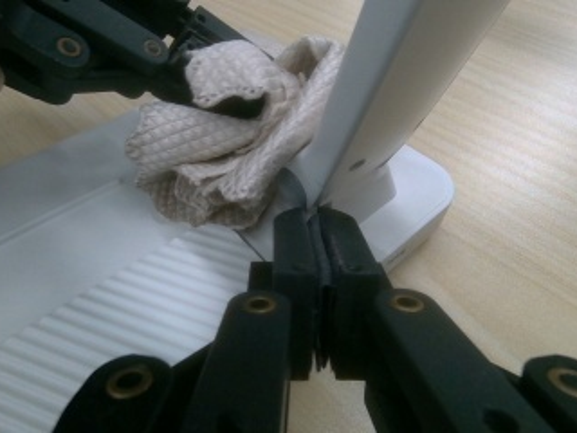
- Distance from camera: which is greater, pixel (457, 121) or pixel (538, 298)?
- Pixel (457, 121)
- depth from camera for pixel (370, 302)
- 0.071 meters
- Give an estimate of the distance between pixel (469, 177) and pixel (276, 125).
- 0.107 meters
